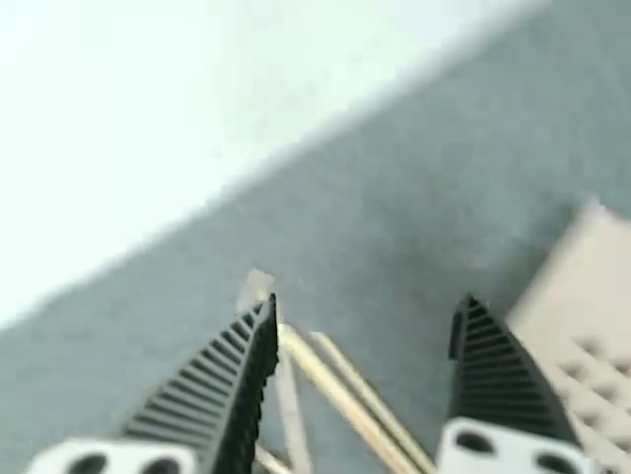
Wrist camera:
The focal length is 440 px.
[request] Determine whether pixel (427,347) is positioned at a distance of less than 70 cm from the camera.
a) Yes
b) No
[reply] a
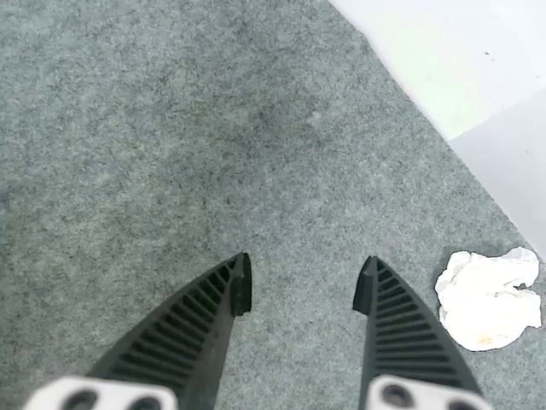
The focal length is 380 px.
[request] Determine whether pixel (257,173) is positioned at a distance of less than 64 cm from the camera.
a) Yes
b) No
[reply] a
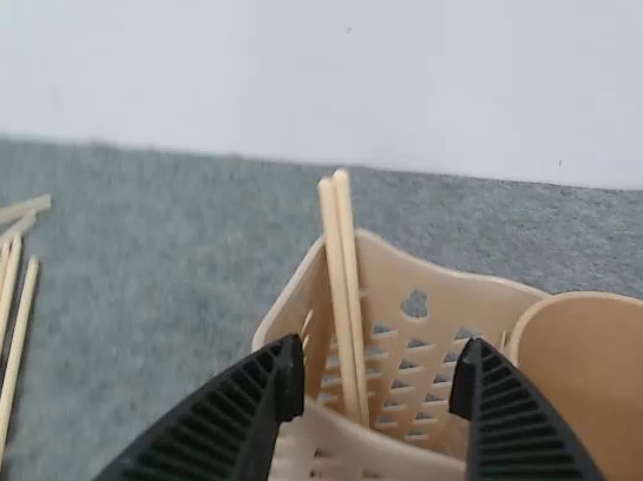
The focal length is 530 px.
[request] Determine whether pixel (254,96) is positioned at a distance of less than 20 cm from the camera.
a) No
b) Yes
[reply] a
